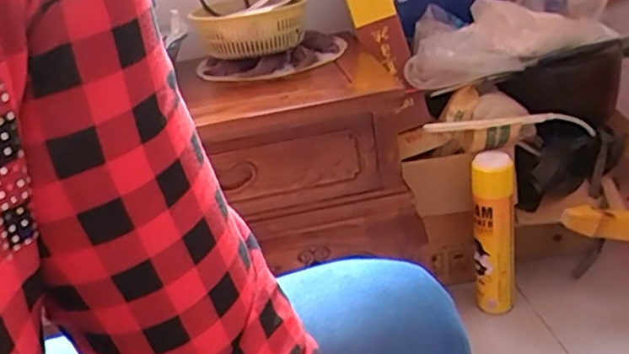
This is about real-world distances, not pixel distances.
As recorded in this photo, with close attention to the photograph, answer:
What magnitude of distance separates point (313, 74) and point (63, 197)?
907 mm

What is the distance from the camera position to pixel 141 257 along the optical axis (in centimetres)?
24.0

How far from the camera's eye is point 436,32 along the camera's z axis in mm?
1264

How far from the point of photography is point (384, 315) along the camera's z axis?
363mm

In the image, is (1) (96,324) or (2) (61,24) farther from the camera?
(1) (96,324)

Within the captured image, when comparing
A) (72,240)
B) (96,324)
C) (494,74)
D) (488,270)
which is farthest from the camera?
(494,74)

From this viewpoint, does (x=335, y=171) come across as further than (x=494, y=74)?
No

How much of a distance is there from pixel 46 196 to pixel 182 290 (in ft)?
0.220

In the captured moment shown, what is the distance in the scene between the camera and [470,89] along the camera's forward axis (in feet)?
3.849

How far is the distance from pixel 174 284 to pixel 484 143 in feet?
2.977

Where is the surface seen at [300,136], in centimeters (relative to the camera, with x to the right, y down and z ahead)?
(-2.2, -6.4, 95.9)

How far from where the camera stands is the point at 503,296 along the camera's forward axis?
108.5 cm

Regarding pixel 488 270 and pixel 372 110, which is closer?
pixel 372 110

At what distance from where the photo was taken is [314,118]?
3.102ft

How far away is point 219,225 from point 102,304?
58 millimetres

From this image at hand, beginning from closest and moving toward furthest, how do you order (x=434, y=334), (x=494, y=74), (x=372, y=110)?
1. (x=434, y=334)
2. (x=372, y=110)
3. (x=494, y=74)

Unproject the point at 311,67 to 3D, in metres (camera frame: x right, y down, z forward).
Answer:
(-0.005, -0.201, 1.118)

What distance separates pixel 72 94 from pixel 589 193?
43.24 inches

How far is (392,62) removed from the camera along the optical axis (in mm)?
1212

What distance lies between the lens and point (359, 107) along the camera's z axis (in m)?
0.933

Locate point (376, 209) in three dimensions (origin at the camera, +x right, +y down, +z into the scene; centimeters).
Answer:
(9.8, 5.1, 96.5)

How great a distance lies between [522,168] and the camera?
1122 millimetres

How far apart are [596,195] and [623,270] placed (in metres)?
0.141
